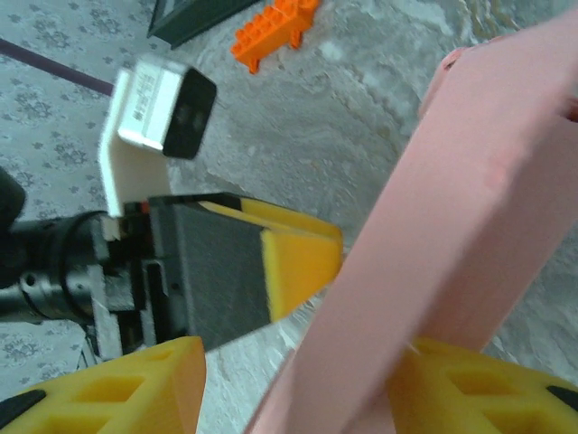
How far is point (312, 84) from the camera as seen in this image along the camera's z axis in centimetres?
28.7

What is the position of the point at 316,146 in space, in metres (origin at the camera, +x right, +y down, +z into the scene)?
(0.020, -0.054, 0.269)

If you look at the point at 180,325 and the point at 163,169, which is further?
the point at 163,169

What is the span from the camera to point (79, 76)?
0.543 m

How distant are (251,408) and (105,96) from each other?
0.554m

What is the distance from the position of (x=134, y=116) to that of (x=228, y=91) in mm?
260

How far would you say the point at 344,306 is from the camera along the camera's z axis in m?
0.087

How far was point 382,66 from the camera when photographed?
0.234m

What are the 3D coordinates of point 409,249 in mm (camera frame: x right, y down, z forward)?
(26, 7, 77)

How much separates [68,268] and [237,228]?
0.314ft

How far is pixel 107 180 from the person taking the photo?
0.158m

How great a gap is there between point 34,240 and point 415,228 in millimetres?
184

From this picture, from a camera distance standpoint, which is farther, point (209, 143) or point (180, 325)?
point (209, 143)

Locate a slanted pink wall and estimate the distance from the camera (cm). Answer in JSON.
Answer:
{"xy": [442, 227], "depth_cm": 7.2}

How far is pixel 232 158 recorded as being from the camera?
365mm

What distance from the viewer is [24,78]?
52.5 cm

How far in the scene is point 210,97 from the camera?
18.5 cm

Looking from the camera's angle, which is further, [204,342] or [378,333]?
[204,342]
